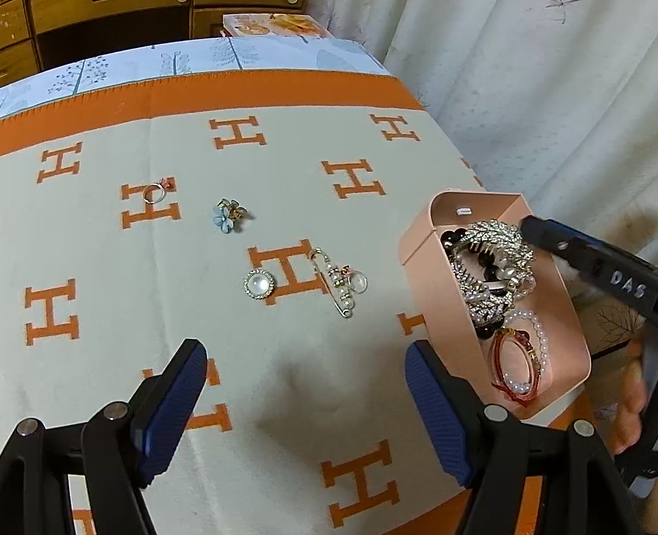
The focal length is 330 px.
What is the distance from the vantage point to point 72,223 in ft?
0.643

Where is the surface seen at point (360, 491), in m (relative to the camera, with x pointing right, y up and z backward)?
(0.022, -0.137, -0.169)

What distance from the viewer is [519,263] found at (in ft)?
0.691

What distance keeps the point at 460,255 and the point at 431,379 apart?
0.177m

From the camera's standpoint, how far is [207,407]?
0.171 m

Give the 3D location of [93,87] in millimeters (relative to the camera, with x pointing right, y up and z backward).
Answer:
(-270, 211, -271)

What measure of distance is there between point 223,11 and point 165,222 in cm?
87.0

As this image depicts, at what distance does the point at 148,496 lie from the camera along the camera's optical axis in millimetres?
135

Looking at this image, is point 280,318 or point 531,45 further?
point 531,45

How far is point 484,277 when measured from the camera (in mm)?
266

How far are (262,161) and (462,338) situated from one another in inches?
8.21

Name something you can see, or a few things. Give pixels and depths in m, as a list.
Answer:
- large rhinestone leaf clip (499, 245): 0.218 m
- orange-and-cream blanket (99, 229): 0.201 m

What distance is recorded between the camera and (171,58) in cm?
32.7

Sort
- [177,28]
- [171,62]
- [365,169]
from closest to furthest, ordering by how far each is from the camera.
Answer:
[365,169] < [171,62] < [177,28]

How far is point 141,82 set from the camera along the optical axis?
0.949ft

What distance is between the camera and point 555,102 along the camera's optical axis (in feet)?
1.035

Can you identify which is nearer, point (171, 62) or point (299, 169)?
point (299, 169)

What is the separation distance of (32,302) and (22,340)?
0.029 meters
